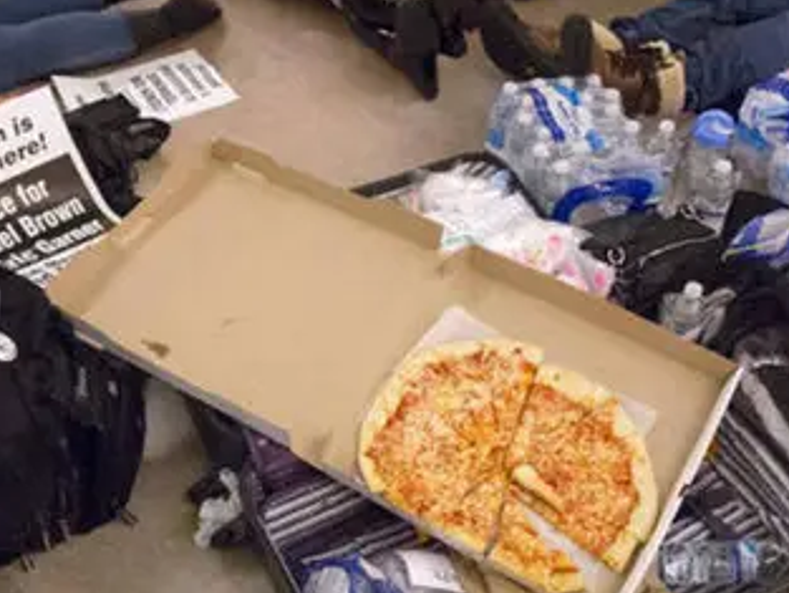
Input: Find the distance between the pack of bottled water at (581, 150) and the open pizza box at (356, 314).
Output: around 0.57 m
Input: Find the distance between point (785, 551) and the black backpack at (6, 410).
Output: around 1.03 m
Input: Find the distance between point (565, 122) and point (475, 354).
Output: around 0.61 m
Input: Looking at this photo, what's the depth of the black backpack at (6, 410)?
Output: around 1.71 m
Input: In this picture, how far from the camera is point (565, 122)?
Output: around 2.14 m
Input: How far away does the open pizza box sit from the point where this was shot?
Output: around 1.80 m
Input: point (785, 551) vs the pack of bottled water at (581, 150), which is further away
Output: the pack of bottled water at (581, 150)
